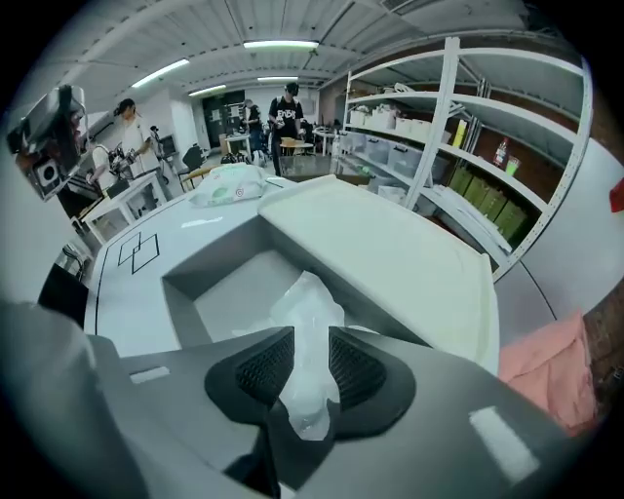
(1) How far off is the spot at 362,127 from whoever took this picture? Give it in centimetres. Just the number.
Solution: 175.0
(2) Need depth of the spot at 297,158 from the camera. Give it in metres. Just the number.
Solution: 1.196
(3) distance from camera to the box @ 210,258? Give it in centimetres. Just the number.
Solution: 21.1
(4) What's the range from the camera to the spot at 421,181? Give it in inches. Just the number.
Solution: 43.1
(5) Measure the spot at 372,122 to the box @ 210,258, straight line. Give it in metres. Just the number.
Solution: 2.394
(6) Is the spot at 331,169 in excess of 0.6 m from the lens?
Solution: Yes.
